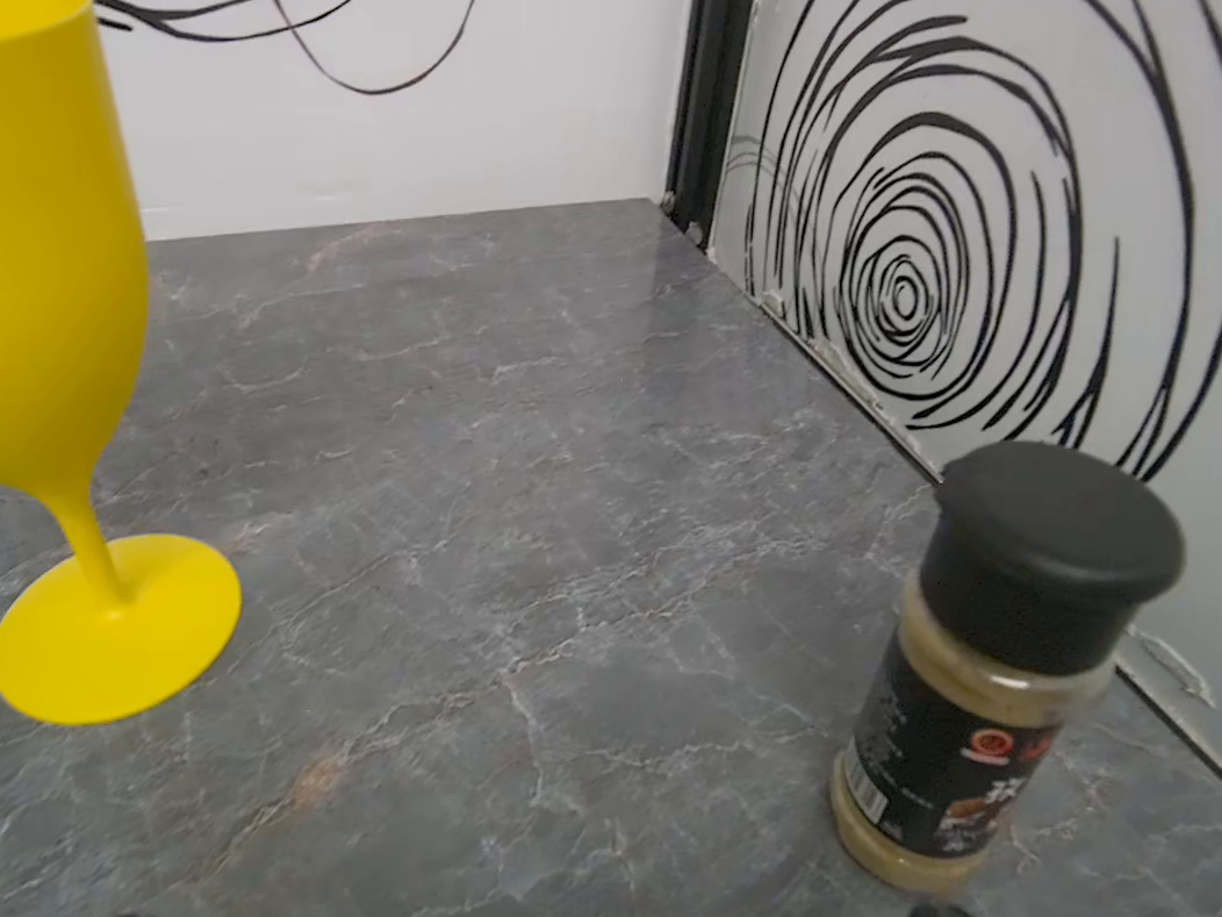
length of the spice jar = 10.9 cm
